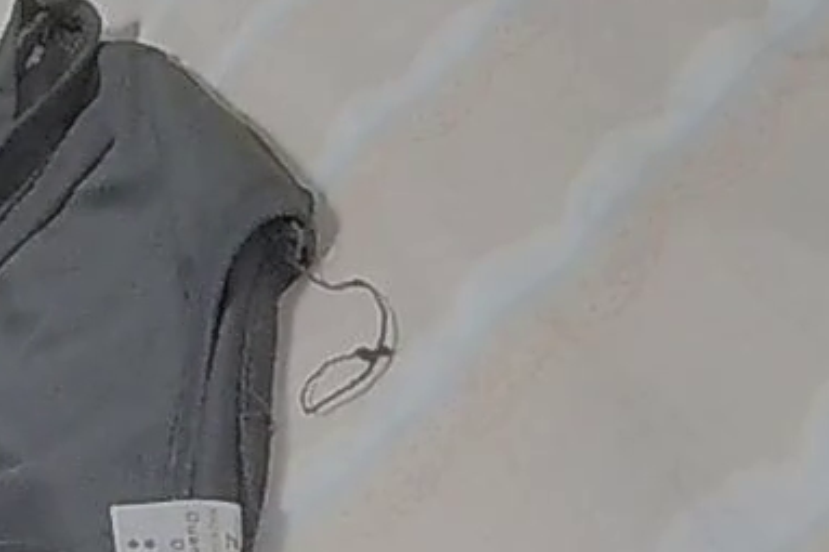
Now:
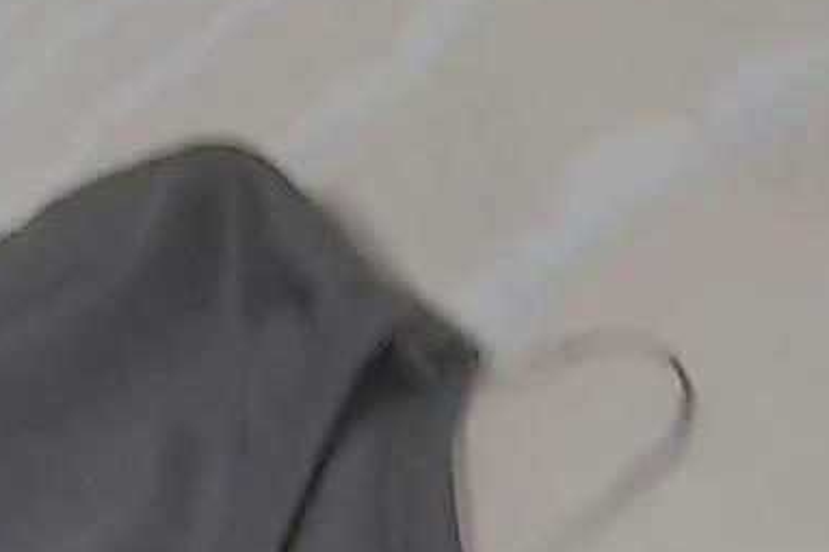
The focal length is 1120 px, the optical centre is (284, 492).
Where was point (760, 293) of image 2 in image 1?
out of view
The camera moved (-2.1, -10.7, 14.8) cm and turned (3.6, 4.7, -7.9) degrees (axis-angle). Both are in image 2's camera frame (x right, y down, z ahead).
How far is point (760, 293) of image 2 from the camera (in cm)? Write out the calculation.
Same point in image 1: out of view, so can't triangulate
Estimated depth ≈ 14.4 cm
